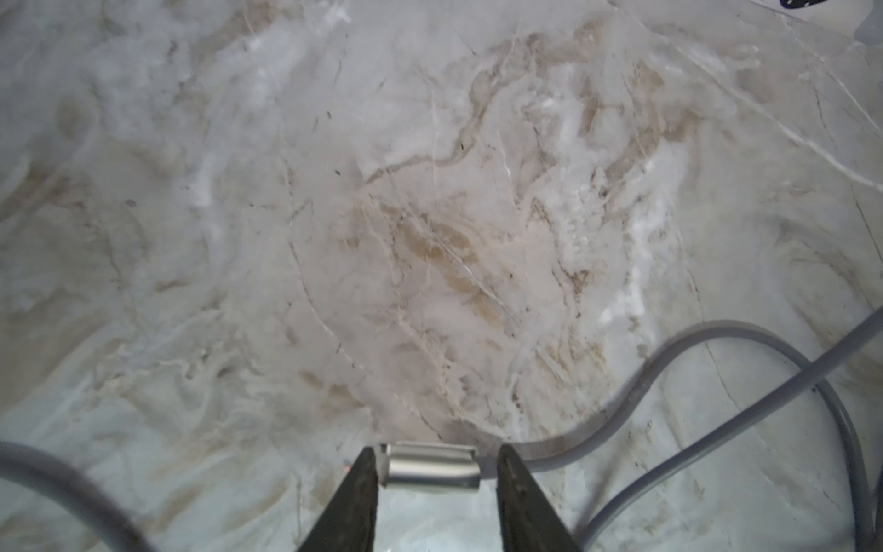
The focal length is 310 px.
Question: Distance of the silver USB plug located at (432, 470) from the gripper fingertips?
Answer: The gap is 0.6 centimeters.

